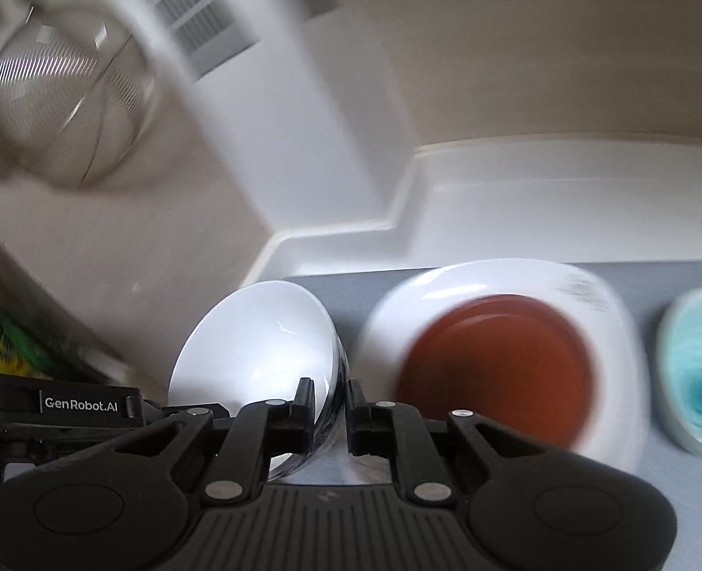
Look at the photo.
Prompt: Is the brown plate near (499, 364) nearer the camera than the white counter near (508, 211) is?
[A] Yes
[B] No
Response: [A]

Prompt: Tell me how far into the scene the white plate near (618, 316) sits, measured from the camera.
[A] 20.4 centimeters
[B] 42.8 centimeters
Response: [A]

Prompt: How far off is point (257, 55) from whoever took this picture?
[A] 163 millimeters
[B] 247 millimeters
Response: [B]

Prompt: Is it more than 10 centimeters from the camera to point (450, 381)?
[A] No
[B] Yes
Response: [B]

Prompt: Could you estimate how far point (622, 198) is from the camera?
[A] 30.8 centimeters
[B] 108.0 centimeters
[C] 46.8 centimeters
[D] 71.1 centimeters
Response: [A]

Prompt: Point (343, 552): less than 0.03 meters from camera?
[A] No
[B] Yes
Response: [A]

